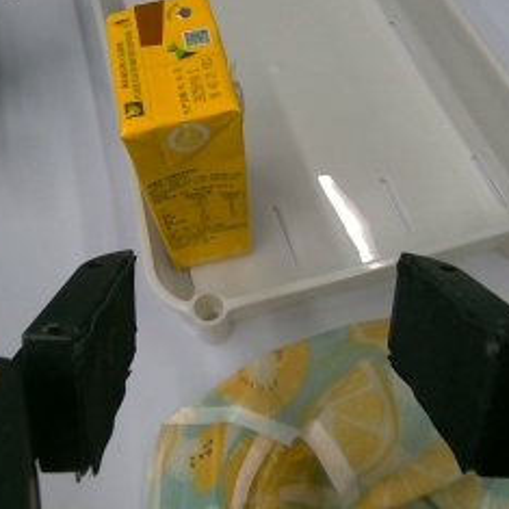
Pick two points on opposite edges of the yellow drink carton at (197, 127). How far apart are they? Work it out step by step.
Real size: about 3.9 cm
Edge pixels: (126, 144), (242, 118)
Size in the image = sqrt((242 - 126)^2 + (144 - 118)^2) = 119 px
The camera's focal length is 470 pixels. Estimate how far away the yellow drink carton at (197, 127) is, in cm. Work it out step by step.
Depth = focal length * real size / size in the image = 470 * 3.9 / 119 = 15.4 cm
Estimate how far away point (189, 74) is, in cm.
15.9
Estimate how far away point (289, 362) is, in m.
0.187
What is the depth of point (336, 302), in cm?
23.2
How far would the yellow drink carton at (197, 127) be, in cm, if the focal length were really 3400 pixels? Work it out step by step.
Depth = focal length * real size / size in the image = 3400 * 3.9 / 119 = 111.4 cm
